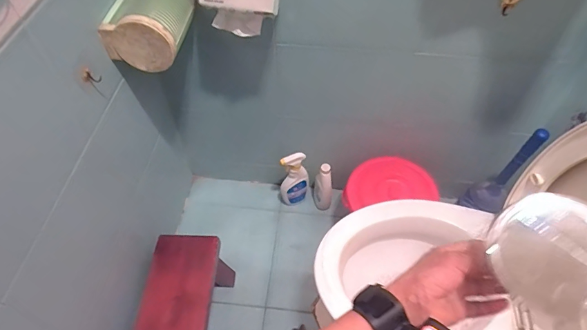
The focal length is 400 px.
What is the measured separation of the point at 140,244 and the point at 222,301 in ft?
1.03

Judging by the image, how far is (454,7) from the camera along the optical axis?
0.87 meters

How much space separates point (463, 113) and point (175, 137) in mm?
894

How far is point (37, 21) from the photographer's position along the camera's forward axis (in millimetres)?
636

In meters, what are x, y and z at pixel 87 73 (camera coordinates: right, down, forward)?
(-0.393, -0.174, 0.757)

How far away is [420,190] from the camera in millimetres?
1157

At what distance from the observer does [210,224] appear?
1373 millimetres

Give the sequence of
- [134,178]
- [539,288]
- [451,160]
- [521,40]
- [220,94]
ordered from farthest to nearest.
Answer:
[451,160] > [220,94] > [134,178] > [521,40] > [539,288]

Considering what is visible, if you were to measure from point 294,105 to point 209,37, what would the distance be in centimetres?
34.9

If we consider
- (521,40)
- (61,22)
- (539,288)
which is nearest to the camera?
(539,288)

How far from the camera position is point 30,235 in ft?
2.08

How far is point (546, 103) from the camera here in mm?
1026

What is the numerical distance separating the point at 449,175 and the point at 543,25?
22.23 inches

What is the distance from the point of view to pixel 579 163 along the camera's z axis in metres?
0.71

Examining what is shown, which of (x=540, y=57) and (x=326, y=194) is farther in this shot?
(x=326, y=194)

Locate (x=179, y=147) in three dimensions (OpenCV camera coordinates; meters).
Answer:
(-0.383, -0.059, 1.332)

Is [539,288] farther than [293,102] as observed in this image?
No

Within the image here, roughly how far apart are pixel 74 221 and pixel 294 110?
0.68 meters

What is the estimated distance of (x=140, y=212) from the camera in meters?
1.13

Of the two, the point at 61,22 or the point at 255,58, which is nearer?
the point at 61,22

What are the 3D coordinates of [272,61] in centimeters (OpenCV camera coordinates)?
(-5.8, -28.7, 109.6)

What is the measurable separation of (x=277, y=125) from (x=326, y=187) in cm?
25.5

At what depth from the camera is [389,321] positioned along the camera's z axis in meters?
0.34
